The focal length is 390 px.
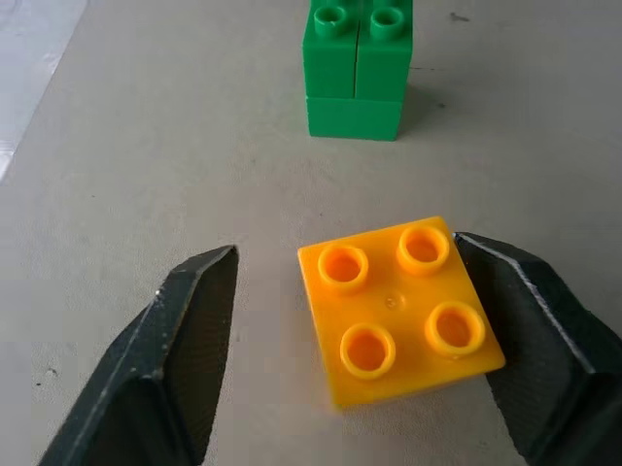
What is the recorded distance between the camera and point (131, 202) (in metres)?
0.131

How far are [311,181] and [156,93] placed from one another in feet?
0.255

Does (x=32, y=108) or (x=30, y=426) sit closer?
(x=30, y=426)

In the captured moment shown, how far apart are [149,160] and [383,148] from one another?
3.32 inches

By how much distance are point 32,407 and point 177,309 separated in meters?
0.071

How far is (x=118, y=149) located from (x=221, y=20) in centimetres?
7.9

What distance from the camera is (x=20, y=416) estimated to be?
0.331ft

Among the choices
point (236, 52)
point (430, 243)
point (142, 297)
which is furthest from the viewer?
point (236, 52)

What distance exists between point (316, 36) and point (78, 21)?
0.139 metres

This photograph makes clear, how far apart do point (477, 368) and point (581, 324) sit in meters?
0.020

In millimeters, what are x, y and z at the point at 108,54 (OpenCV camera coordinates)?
(-90, -80, 168)

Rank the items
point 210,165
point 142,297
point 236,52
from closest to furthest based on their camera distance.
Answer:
point 142,297 → point 210,165 → point 236,52

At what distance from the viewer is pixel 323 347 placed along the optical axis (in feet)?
0.257

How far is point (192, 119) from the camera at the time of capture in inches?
5.76

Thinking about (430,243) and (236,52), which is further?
(236,52)

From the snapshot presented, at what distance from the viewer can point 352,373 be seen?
0.073 meters

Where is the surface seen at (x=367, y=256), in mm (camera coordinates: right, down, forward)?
(13, 5, 86)

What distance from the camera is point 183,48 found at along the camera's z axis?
0.545 ft

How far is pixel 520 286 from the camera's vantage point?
7.3cm

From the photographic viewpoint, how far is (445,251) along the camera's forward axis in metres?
0.081

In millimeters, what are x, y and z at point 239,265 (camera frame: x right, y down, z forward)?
(-22, 9, 116)

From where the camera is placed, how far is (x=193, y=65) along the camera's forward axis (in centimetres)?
16.0
